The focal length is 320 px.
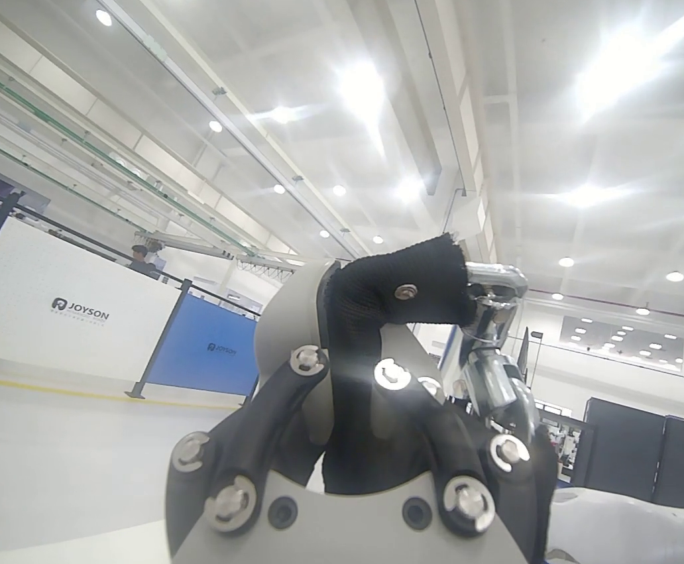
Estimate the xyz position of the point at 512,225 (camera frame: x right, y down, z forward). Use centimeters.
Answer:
(496.5, -165.1, 905.7)

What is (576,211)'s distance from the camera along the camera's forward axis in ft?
25.017

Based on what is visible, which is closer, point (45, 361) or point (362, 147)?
point (45, 361)

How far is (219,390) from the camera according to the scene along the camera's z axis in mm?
3651

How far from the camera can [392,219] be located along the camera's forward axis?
874.2 cm

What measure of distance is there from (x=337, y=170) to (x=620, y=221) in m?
6.858

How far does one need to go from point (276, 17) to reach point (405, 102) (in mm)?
2911

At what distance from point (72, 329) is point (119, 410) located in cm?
74.2

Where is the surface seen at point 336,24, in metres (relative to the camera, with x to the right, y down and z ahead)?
(-0.097, -4.207, 5.148)

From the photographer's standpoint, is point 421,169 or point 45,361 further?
point 421,169

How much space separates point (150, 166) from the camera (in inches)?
275.90

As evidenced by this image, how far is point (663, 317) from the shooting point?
7642 millimetres

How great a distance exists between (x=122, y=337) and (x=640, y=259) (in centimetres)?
1067.3

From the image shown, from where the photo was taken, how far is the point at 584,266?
28.591 feet

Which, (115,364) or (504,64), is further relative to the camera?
(504,64)

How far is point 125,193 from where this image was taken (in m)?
7.370

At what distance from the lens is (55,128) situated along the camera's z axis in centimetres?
613.9
